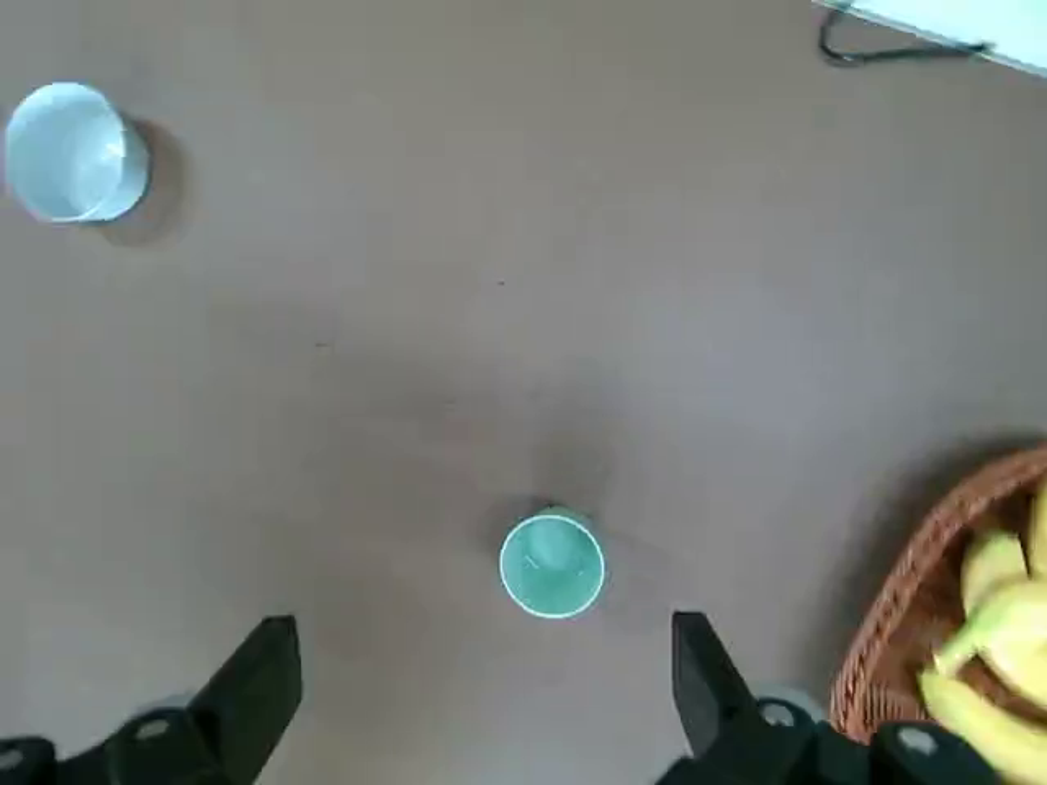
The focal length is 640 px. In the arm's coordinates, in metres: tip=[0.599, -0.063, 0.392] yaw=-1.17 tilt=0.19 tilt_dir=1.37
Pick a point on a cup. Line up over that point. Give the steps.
Cup: pixel (553, 566)
Going straight down, the gripper lands at: (588, 453)
Gap right in the picture: about -0.027 m
Gap up in the picture: about -0.093 m
Picture right, in the arm's axes = (cos(yaw), sin(yaw)) = (cos(-1.17), sin(-1.17)) = (0.390, -0.921)
Picture up, in the arm's axes = (-sin(yaw), cos(yaw)) = (0.921, 0.390)
Move = gap right * picture right + gap up * picture up = -0.027 * (0.390, -0.921) + (-0.093) * (0.921, 0.390) = (-0.096, -0.011) m
Goal = tip + move = (0.599, -0.063) + (-0.096, -0.011) = (0.503, -0.074) m
Distance to move = sqrt((-0.096)^2 + (-0.011)^2) = 0.097 m
Already lined up (within 0.02 m)? 0.097 >= 0.02, so no
